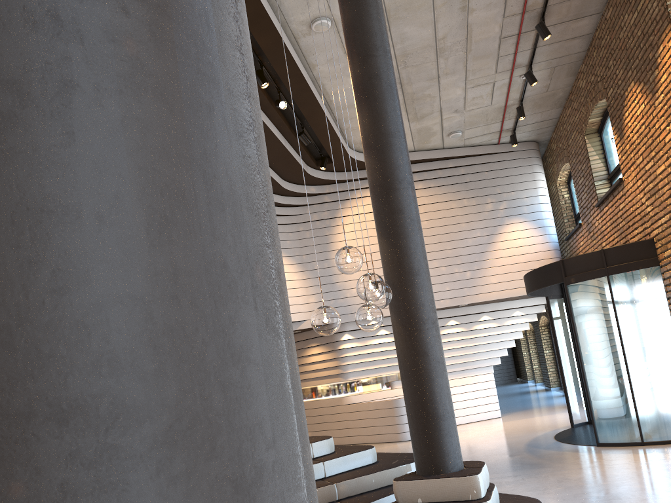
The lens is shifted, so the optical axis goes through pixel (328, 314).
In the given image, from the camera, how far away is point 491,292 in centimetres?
1262

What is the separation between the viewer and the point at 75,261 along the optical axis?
245 millimetres

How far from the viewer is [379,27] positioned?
4.84 meters

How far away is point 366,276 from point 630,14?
6.56m

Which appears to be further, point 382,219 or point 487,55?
point 487,55

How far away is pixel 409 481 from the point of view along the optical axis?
4.37 metres

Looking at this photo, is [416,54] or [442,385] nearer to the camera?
[442,385]

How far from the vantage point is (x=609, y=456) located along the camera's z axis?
7576 millimetres

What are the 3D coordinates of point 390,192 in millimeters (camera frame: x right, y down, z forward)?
(500, -982, 4656)

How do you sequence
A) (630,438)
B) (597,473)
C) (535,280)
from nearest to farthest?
(597,473), (630,438), (535,280)

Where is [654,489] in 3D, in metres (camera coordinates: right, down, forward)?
(3.20, 1.72, 5.67)

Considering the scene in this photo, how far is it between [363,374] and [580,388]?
181 inches

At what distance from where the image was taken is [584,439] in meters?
9.11

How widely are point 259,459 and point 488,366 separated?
14427 millimetres

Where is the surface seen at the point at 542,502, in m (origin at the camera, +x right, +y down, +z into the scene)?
(2.16, 1.90, 5.82)

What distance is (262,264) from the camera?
343mm

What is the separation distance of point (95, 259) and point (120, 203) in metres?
0.03

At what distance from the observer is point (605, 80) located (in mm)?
8765

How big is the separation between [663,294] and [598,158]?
139 inches

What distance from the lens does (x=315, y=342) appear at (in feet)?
43.6

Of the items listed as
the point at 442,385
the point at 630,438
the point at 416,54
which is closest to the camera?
the point at 442,385

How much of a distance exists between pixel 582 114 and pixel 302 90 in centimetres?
510

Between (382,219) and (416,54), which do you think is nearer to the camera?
(382,219)
